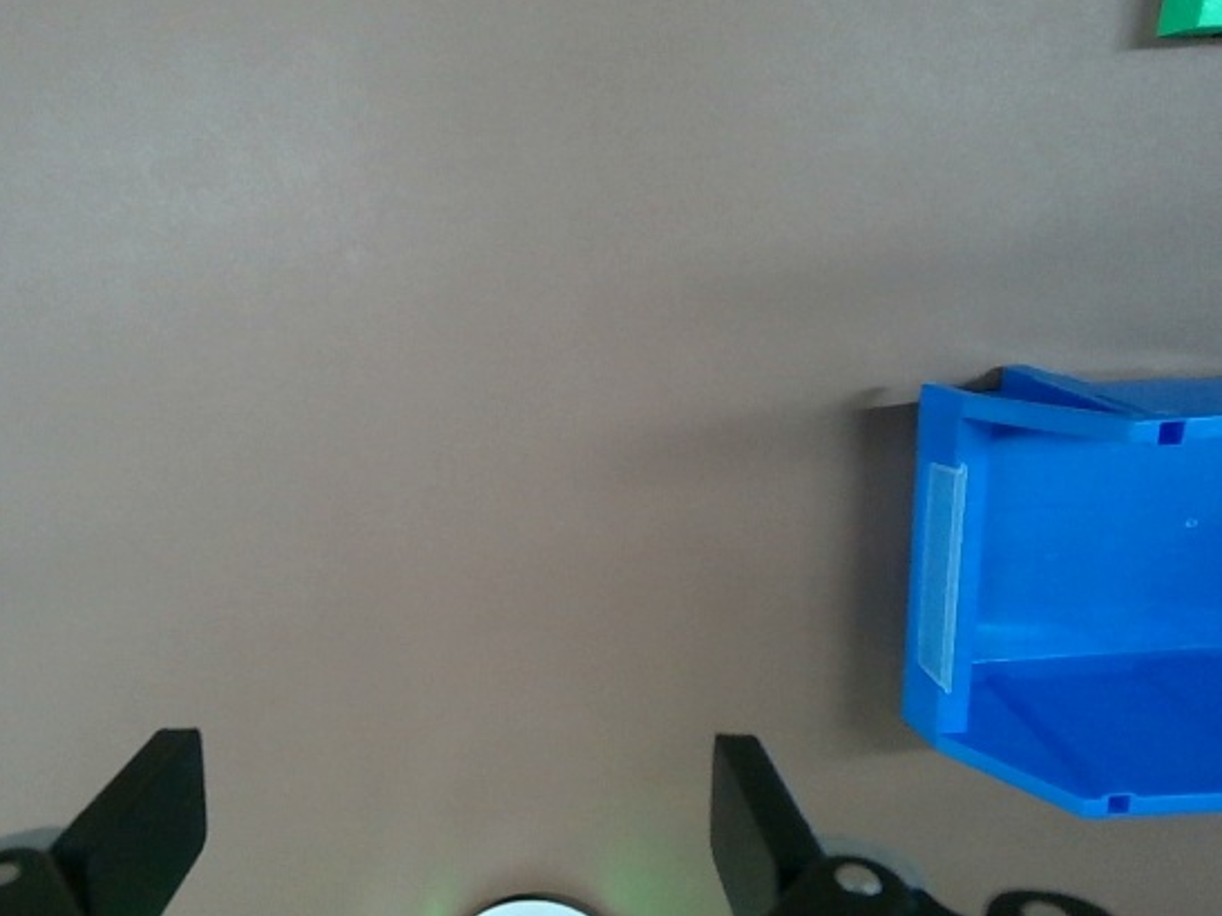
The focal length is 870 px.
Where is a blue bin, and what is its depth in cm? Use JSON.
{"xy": [1066, 575], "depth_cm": 61.9}
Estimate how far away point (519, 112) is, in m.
0.552
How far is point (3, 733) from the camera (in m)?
0.669
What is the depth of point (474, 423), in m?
0.601
